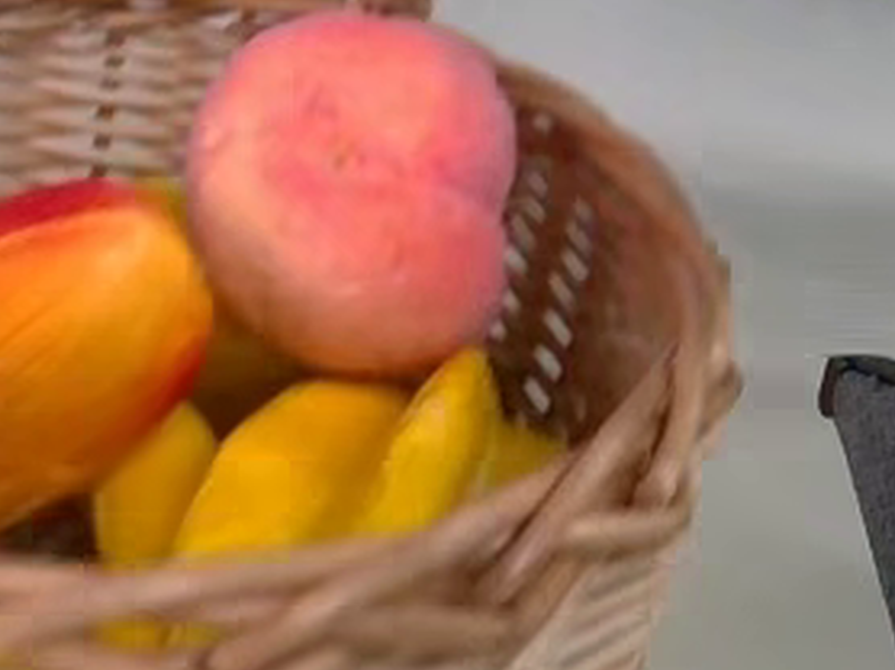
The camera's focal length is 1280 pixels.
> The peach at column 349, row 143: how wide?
It's about 2.3 in across.
